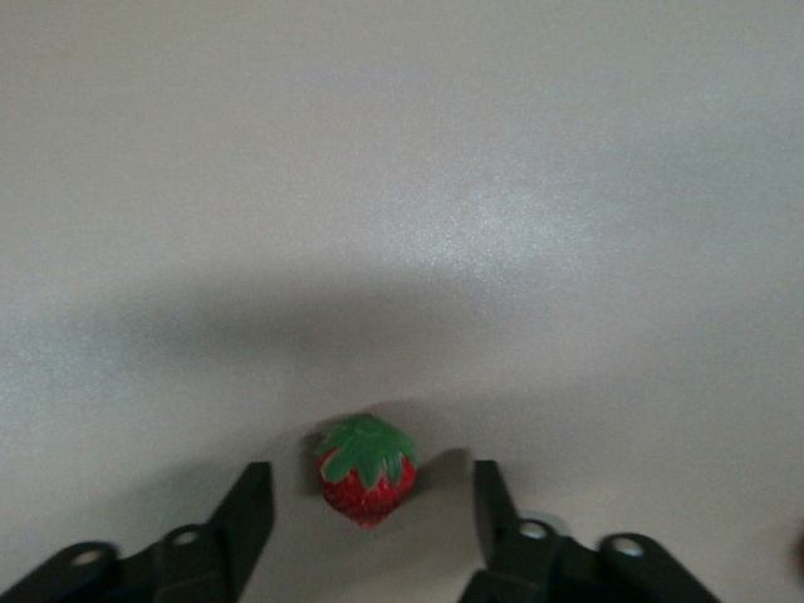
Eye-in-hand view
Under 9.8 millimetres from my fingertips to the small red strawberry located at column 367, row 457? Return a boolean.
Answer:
false
